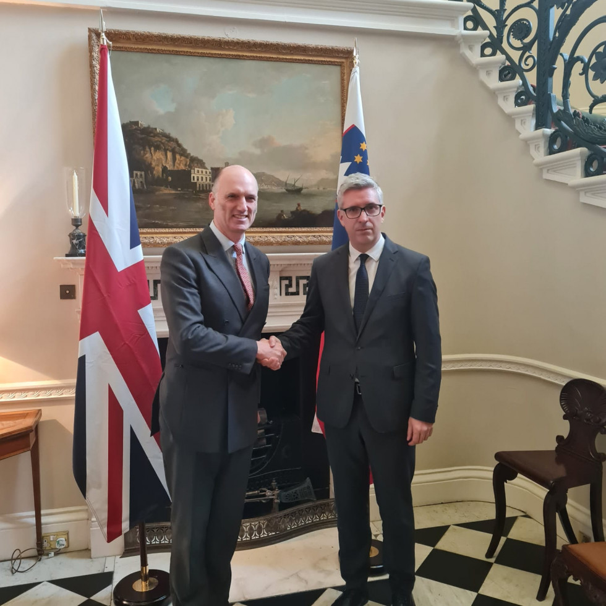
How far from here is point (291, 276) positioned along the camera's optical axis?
293cm

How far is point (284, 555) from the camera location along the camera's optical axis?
274 cm

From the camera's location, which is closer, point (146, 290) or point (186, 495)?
point (186, 495)

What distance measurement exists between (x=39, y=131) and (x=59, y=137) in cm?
9

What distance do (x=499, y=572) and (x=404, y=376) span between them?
1.26 meters

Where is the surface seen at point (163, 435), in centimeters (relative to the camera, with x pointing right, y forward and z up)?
(-52, 198, -50)

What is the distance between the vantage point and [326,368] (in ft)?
6.82

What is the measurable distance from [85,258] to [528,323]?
2358 millimetres

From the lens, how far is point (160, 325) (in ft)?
9.06

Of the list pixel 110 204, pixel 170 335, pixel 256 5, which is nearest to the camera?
pixel 170 335

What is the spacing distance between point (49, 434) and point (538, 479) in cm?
240

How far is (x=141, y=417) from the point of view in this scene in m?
2.42

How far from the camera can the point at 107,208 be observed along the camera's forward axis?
234 cm

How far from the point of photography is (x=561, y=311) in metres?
2.77

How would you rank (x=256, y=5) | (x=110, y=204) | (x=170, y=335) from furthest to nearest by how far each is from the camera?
(x=256, y=5) → (x=110, y=204) → (x=170, y=335)

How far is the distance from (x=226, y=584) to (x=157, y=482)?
64cm

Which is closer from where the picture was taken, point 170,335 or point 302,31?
point 170,335

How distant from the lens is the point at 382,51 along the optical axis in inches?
118

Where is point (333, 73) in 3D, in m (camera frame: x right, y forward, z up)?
(0.17, 2.93, 1.28)

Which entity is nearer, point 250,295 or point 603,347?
point 250,295

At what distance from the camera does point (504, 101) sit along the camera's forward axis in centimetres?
302

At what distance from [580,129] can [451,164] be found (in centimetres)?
72

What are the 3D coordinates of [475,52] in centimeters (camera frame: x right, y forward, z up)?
(100, 307, 146)
